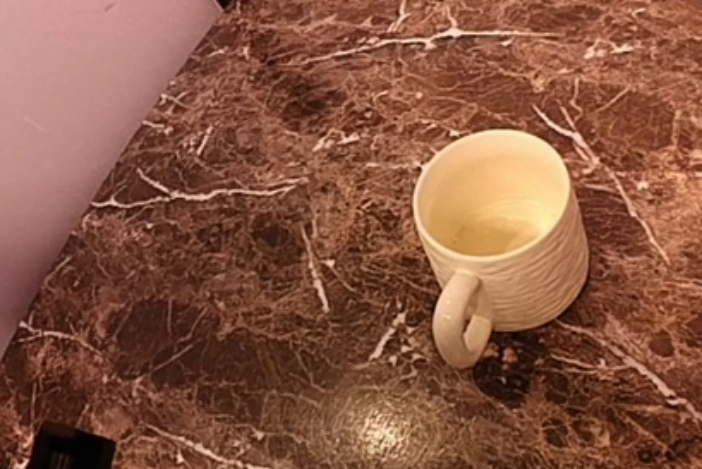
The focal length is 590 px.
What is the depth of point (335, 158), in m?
0.49
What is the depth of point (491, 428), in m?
0.34
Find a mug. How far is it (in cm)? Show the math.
Pixel: (495, 201)
Edges: (484, 131), (517, 331)
Size in the image = sqrt((517 - 484)**2 + (331 - 131)**2) = 203 px
Real size ~ 12.2 cm
Depth = focal length * real size / size in the image = 590 * 12.2 / 203 = 35.5 cm
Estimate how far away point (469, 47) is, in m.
0.48
